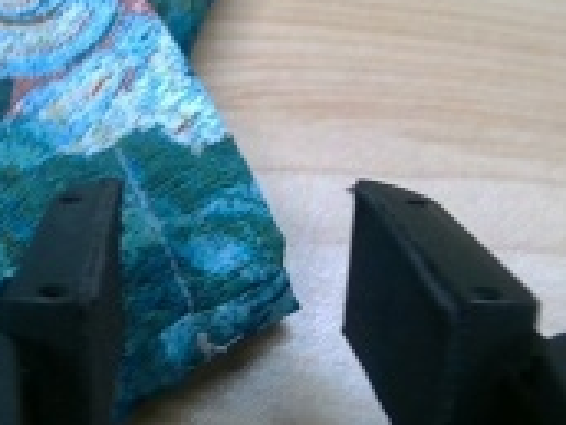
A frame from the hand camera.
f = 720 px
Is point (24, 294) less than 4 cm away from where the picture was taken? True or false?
false
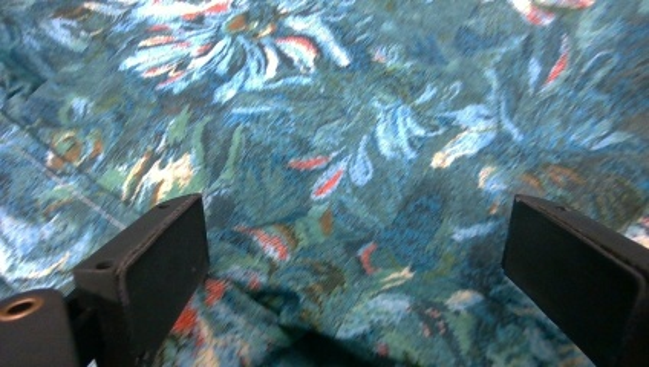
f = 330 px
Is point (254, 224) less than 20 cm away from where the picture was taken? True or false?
true
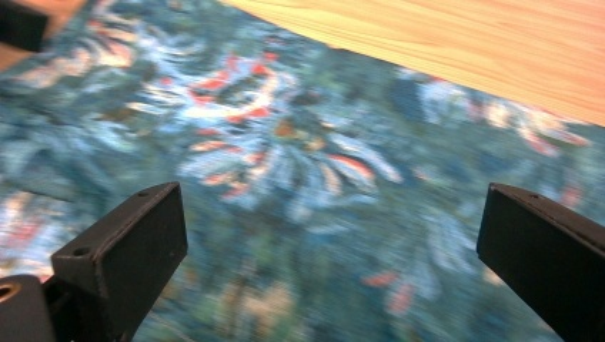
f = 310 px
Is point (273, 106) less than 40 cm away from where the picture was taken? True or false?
true
